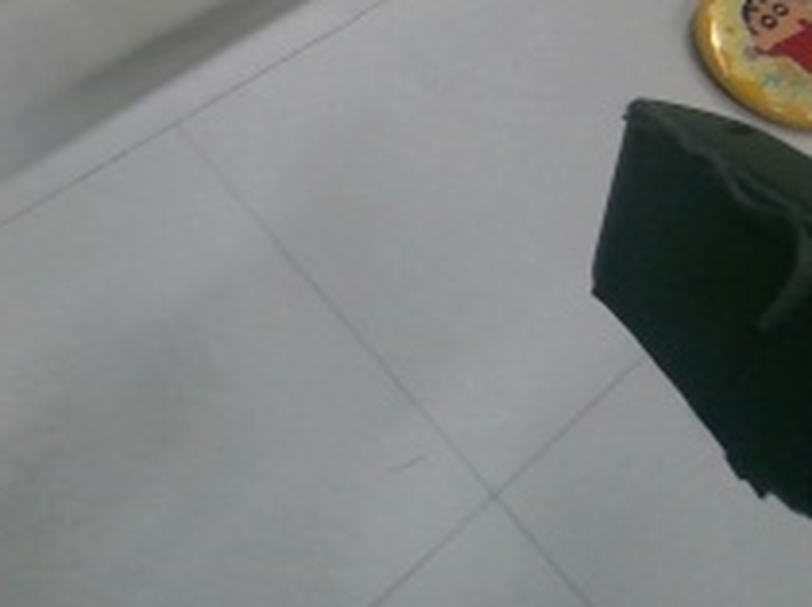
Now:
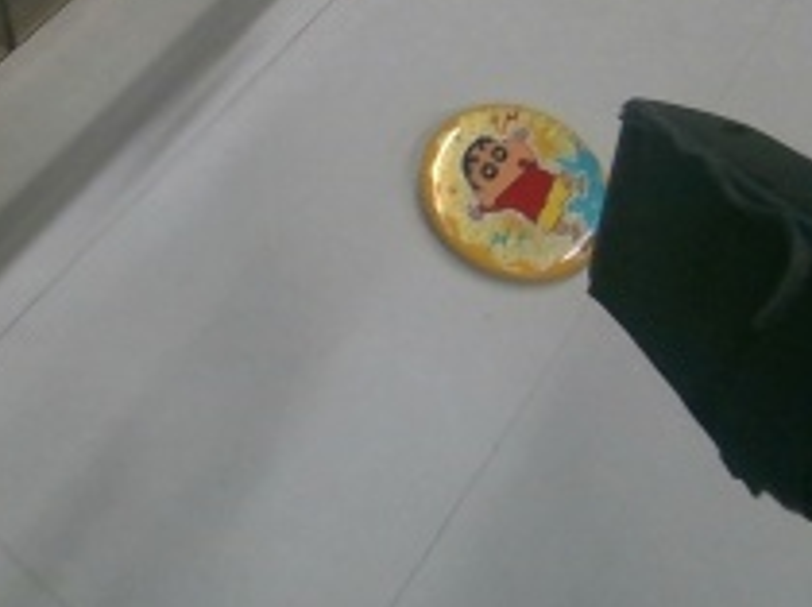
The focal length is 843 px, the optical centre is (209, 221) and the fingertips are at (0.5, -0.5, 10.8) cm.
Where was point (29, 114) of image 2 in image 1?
out of view
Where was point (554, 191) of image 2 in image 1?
out of view
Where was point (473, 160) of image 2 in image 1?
[753, 9]
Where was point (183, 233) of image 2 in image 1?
[456, 20]
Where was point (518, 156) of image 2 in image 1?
[798, 15]
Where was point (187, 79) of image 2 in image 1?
out of view
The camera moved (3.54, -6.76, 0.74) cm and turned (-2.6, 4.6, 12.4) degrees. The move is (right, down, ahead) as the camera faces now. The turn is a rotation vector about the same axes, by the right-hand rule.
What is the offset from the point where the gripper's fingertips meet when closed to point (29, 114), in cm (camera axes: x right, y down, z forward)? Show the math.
Same point in image 1: out of view, so can't triangulate
Depth ~ 19.8 cm
Right of the camera = (x - centre x) * depth / focal length = (29 - 209) * 19.8 / 843 = -4.2 cm
Down from the camera = (y - centre y) * depth / focal length = (114 - 221) * 19.8 / 843 = -2.5 cm
From the fingertips = (right, down, depth) - fingertips = (-4.2, -2.5, 19.8) - (0.5, -0.5, 10.8) = (-4.7, -2.0, 9.0) cm
Between the fingers? no
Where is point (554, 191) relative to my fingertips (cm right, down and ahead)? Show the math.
Same point in image 1: out of view, so can't triangulate
Depth ~ 18.8 cm
Right of the camera = (x - centre x) * depth / focal length = (554 - 209) * 18.8 / 843 = 7.7 cm
Down from the camera = (y - centre y) * depth / focal length = (191 - 221) * 18.8 / 843 = -0.7 cm
From the fingertips = (right, down, depth) - fingertips = (7.7, -0.7, 18.8) - (0.5, -0.5, 10.8) = (7.2, -0.2, 8.0) cm
Between the fingers? no
